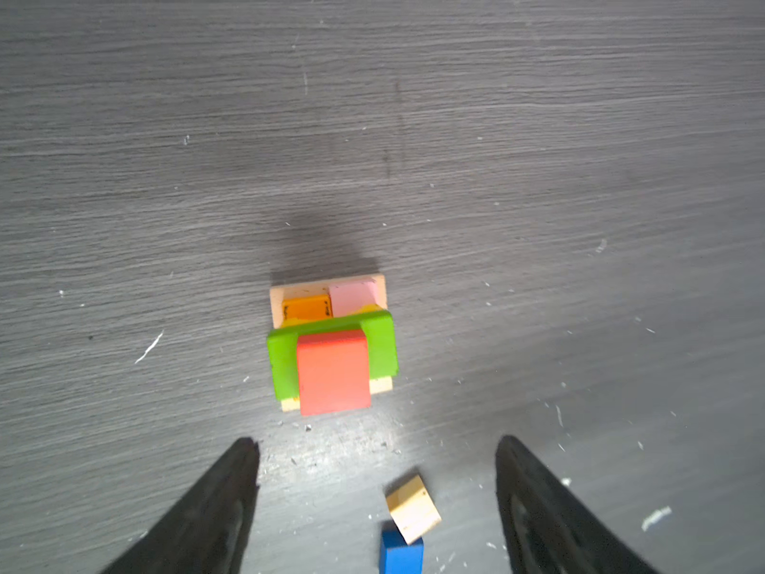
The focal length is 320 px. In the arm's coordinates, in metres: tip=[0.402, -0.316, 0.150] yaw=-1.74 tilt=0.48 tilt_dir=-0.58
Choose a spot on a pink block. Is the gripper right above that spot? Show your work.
Pink block: pixel (350, 295)
Where the gripper would land: (347, 395)
Gap right in the image ~ 0.010 m
Gap up in the image ~ 0.035 m
Image right, in the arm's axes = (cos(yaw), sin(yaw)) = (cos(-1.74), sin(-1.74)) = (-0.168, -0.986)
Image up, in the arm's axes = (-sin(yaw), cos(yaw)) = (0.986, -0.168)
Move = gap right * image right + gap up * image up = 0.010 * (-0.168, -0.986) + 0.035 * (0.986, -0.168) = (0.033, -0.016) m
Target = tip + move = (0.402, -0.316) + (0.033, -0.016) = (0.435, -0.332) m
Distance to move = sqrt(0.033**2 + (-0.016)**2) = 0.037 m
Lined up (within 0.02 m)? 0.037 >= 0.02, so no
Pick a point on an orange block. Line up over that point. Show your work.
Orange block: pixel (331, 353)
Where the gripper would land: (347, 395)
Gap right in the image ~ -0.006 m
Gap up in the image ~ 0.017 m
Image right, in the arm's axes = (cos(yaw), sin(yaw)) = (cos(-1.74), sin(-1.74)) = (-0.168, -0.986)
Image up, in the arm's axes = (-sin(yaw), cos(yaw)) = (0.986, -0.168)
Move = gap right * image right + gap up * image up = -0.006 * (-0.168, -0.986) + 0.017 * (0.986, -0.168) = (0.018, 0.003) m
Target = tip + move = (0.402, -0.316) + (0.018, 0.003) = (0.420, -0.313) m
Distance to move = sqrt(0.018**2 + 0.003**2) = 0.018 m
Already lined up (within 0.02 m)? 0.018 < 0.02, so yes
